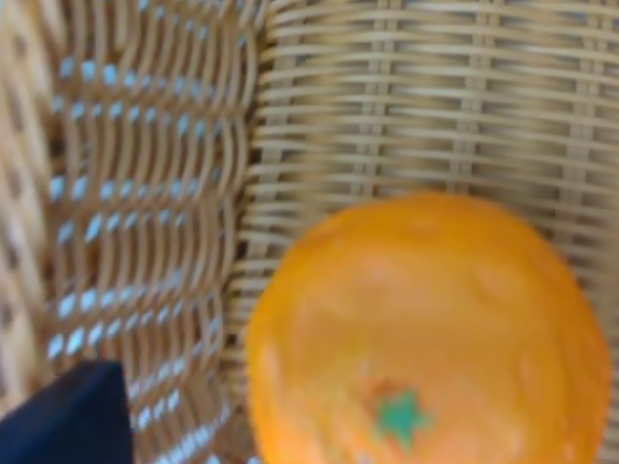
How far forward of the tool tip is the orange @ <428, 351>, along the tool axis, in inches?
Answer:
Approximately 0.6 in.
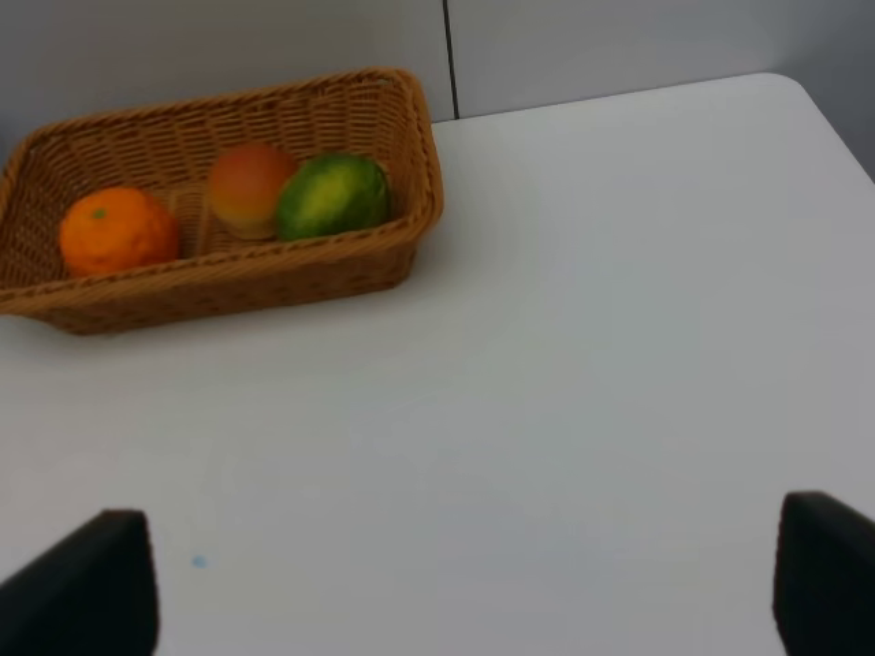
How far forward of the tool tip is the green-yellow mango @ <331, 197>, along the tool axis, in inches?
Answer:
Approximately 15.7 in.
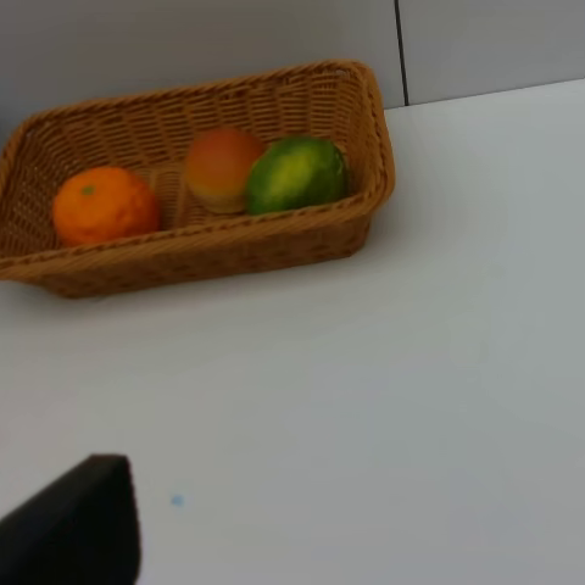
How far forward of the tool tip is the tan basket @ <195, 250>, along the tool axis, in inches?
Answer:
Approximately 14.0 in.
